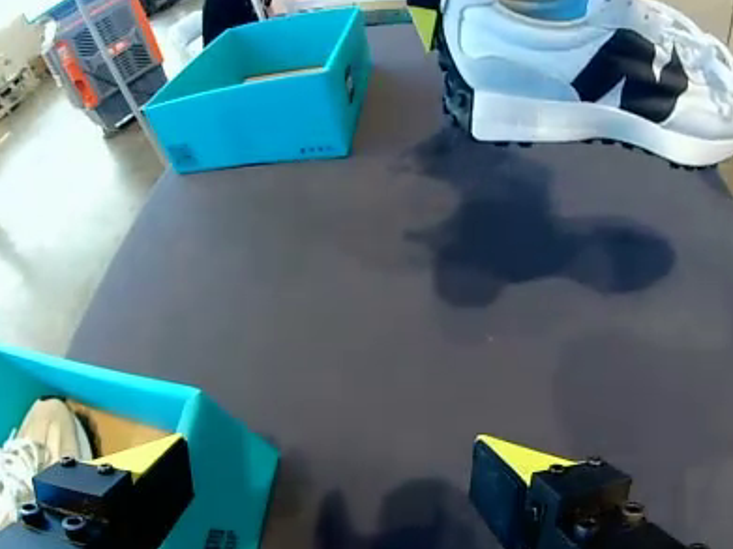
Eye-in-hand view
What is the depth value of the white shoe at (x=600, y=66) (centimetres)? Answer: 19.2 cm
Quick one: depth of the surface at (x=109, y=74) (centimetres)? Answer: 232.7 cm
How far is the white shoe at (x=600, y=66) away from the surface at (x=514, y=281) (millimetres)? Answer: 243 mm
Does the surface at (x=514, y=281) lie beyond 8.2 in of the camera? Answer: Yes
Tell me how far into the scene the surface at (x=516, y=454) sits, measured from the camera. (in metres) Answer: 0.092 m
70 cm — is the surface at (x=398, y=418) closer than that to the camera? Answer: Yes
